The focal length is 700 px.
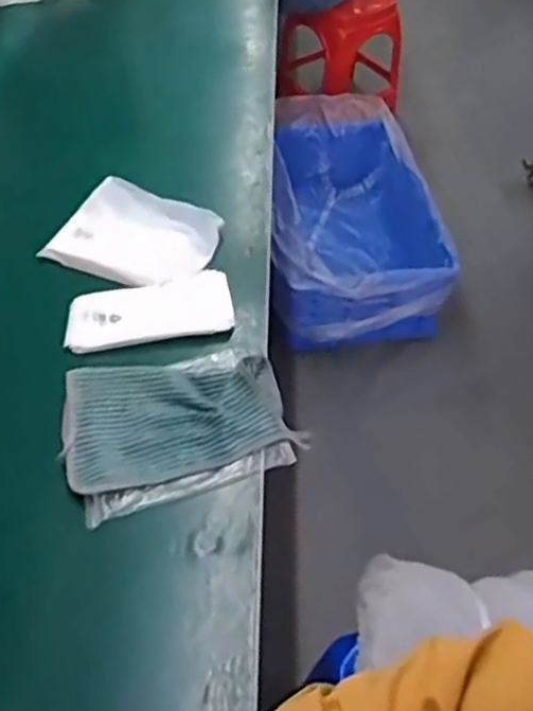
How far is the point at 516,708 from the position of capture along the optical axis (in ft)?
1.167

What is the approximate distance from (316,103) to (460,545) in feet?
3.757

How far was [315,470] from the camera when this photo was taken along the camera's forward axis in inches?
68.48

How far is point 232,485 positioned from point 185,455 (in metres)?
0.056

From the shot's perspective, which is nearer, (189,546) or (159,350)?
(189,546)

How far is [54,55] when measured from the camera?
1.266m

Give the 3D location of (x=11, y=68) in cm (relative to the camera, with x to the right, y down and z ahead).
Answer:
(-47.4, -52.6, 122.9)

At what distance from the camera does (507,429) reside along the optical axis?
1.695 m

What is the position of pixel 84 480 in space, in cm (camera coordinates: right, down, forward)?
(-17.5, 11.2, 74.0)

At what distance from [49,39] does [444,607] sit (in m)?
1.145

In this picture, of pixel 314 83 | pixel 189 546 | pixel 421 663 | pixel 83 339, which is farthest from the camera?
pixel 314 83

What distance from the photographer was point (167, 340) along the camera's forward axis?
2.777ft

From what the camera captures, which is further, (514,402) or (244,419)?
(514,402)

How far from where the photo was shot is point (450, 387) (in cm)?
174.7

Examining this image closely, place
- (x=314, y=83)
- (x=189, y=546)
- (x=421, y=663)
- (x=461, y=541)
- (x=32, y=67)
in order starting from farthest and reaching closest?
1. (x=314, y=83)
2. (x=461, y=541)
3. (x=32, y=67)
4. (x=189, y=546)
5. (x=421, y=663)

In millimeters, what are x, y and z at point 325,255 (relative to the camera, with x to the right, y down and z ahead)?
(164, -279, 1925)

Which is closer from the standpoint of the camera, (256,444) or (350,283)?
(256,444)

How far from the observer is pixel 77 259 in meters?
0.892

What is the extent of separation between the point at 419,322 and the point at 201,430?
1.093 metres

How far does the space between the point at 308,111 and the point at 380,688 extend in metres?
1.640

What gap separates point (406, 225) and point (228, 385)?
1.187 metres

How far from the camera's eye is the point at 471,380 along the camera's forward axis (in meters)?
1.732

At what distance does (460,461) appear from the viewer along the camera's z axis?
1733 mm
